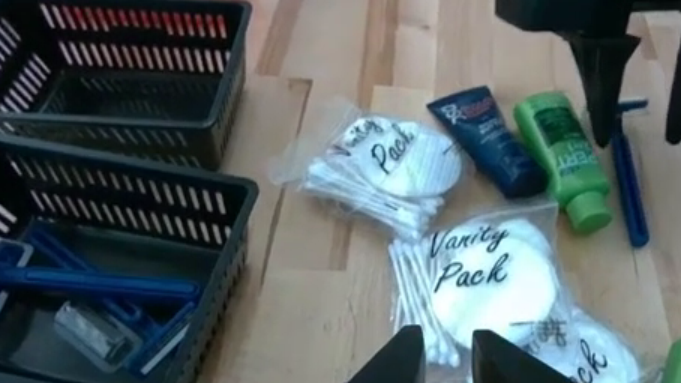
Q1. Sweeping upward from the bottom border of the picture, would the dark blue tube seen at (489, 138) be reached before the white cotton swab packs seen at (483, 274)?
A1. no

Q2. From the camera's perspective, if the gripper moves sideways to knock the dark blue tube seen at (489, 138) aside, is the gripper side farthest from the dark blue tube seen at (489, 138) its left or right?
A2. left

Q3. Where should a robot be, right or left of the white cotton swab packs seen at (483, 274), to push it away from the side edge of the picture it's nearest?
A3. right

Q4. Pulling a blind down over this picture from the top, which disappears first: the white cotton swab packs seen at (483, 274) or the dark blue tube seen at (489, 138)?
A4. the dark blue tube

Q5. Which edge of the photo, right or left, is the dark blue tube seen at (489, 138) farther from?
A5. left

